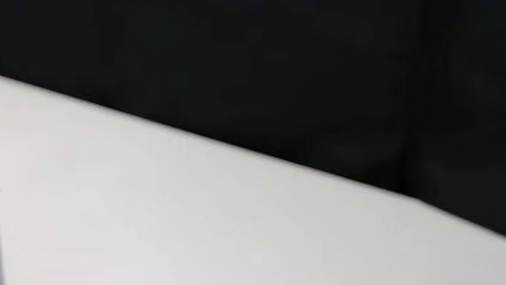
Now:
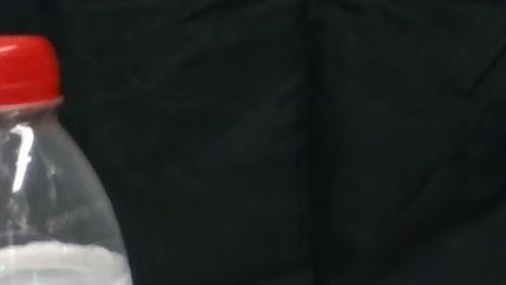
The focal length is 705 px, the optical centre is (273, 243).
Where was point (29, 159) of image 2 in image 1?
out of view
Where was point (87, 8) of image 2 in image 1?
out of view
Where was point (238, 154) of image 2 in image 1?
out of view
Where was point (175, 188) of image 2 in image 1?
out of view
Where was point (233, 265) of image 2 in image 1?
[294, 112]
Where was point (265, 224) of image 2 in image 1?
[348, 60]
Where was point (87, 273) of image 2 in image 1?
out of view
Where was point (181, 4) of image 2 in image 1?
out of view
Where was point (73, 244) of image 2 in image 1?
out of view
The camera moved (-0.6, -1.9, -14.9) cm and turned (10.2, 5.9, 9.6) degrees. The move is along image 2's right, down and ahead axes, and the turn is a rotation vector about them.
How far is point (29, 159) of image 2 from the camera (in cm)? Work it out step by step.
Same point in image 1: out of view, so can't triangulate
Depth by eye ≈ 21.0 cm
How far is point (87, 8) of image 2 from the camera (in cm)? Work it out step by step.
Same point in image 1: out of view, so can't triangulate
Depth by eye ≈ 52.5 cm
